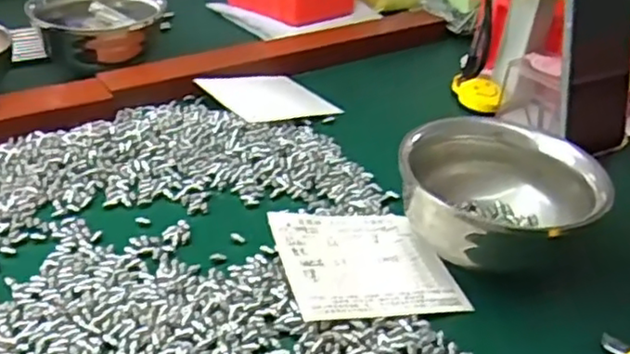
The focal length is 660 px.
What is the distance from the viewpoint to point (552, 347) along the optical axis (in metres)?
0.404

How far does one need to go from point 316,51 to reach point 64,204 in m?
0.368

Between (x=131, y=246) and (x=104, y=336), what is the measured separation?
78mm

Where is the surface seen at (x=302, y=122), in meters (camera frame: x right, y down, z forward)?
(-0.012, -0.048, 0.572)

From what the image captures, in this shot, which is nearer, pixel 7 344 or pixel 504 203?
pixel 7 344

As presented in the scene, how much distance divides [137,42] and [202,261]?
0.279m

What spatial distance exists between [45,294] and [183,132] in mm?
187

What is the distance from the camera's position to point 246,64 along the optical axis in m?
0.674

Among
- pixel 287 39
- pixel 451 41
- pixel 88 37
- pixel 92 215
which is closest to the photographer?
pixel 92 215

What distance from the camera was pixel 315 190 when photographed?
489 mm

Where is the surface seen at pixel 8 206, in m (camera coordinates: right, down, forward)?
(-0.211, 0.021, 0.441)

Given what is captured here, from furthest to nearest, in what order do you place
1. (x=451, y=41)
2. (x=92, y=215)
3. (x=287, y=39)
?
(x=451, y=41)
(x=287, y=39)
(x=92, y=215)

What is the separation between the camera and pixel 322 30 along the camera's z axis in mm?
730

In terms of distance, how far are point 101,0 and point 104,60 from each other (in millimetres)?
83

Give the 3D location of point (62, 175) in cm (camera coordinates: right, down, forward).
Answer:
(-18.5, -0.1, 47.1)

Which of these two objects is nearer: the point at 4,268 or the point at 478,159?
the point at 4,268

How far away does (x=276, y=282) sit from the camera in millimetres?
396

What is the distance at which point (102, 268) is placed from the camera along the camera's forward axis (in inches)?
15.71

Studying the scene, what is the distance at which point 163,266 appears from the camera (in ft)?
1.338

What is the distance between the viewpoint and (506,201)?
458mm

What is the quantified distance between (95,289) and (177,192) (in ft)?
0.364

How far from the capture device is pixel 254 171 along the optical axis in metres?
0.501

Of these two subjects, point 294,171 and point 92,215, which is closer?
point 92,215
